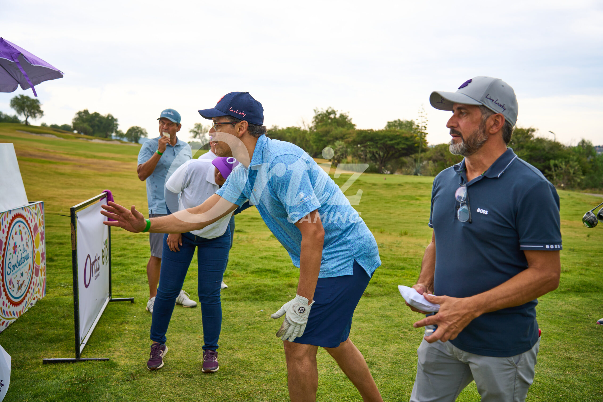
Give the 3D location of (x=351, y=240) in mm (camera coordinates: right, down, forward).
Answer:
(279, 222, 2246)

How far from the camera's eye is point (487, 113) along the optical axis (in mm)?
1824

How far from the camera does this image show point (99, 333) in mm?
3994

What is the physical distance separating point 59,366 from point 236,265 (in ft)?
13.3

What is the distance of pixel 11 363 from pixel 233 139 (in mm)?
2675

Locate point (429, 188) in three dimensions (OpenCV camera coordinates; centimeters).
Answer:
(868, -81, 2725)

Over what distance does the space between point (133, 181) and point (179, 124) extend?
2482cm

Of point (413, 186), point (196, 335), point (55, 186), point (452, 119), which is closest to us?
point (452, 119)

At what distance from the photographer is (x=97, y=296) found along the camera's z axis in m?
4.20

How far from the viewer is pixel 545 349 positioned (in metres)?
3.94

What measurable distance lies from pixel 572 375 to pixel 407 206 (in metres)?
18.6

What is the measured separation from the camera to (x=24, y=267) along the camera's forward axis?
430cm

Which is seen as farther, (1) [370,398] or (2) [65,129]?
(2) [65,129]

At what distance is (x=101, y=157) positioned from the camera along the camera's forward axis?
124ft

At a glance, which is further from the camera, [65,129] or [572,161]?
[65,129]

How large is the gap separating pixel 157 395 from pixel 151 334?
561 mm

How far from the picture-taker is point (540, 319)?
477 cm

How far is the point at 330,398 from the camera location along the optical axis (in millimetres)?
2969

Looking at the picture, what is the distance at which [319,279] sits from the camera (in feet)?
7.23

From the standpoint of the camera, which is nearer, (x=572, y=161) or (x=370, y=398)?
(x=370, y=398)

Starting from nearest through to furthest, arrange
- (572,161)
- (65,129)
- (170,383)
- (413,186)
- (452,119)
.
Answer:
(452,119) < (170,383) < (413,186) < (572,161) < (65,129)

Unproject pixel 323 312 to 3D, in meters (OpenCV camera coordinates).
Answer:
(0.12, 0.60, 2.16)

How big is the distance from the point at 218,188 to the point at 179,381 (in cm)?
158
